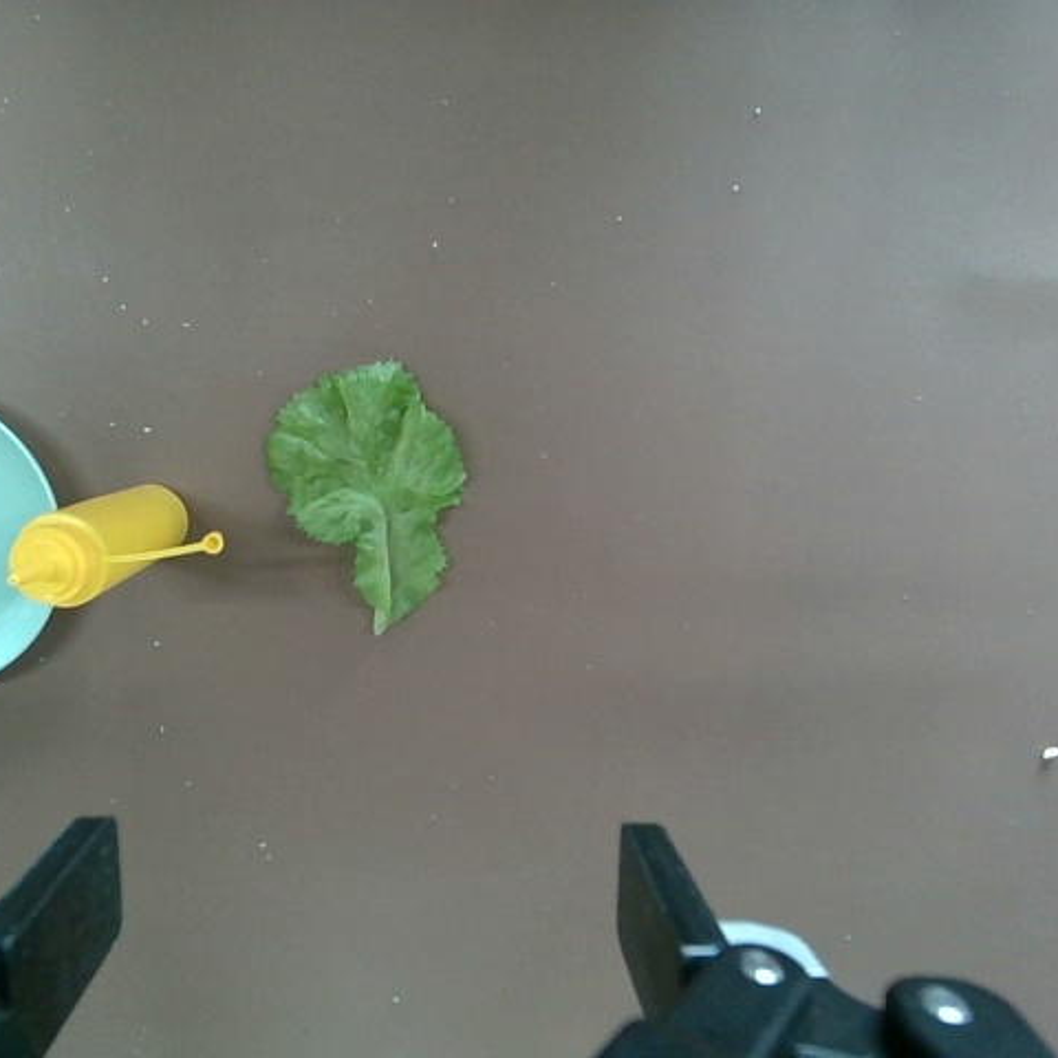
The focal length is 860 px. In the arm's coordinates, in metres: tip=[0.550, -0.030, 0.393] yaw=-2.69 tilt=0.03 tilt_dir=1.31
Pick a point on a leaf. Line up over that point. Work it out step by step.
Leaf: at (366, 463)
Going straight down, the gripper lands at: (422, 542)
Gap right in the picture ~ -0.033 m
Gap up in the picture ~ 0.051 m
Picture right, in the arm's axes = (cos(yaw), sin(yaw)) = (cos(-2.69), sin(-2.69)) = (-0.900, -0.436)
Picture up, in the arm's axes = (-sin(yaw), cos(yaw)) = (0.436, -0.900)
Move = gap right * picture right + gap up * picture up = -0.033 * (-0.900, -0.436) + 0.051 * (0.436, -0.900) = (0.052, -0.032) m
New position = tip + move = (0.550, -0.030) + (0.052, -0.032) = (0.602, -0.062) m
Distance to move = sqrt(0.052**2 + (-0.032)**2) = 0.061 m
Lined up already (within 0.02 m)? 0.061 >= 0.02, so no
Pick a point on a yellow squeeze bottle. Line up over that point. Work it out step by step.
Yellow squeeze bottle: at (82, 549)
Going straight down, the gripper lands at: (422, 542)
Gap right in the picture ~ -0.159 m
Gap up in the picture ~ 0.020 m
Picture right, in the arm's axes = (cos(yaw), sin(yaw)) = (cos(-2.69), sin(-2.69)) = (-0.900, -0.436)
Picture up, in the arm's axes = (-sin(yaw), cos(yaw)) = (0.436, -0.900)
Move = gap right * picture right + gap up * picture up = -0.159 * (-0.900, -0.436) + 0.020 * (0.436, -0.900) = (0.152, 0.051) m
New position = tip + move = (0.550, -0.030) + (0.152, 0.051) = (0.702, 0.021) m
Distance to move = sqrt(0.152**2 + 0.051**2) = 0.160 m
Lined up already (within 0.02 m)? 0.160 >= 0.02, so no
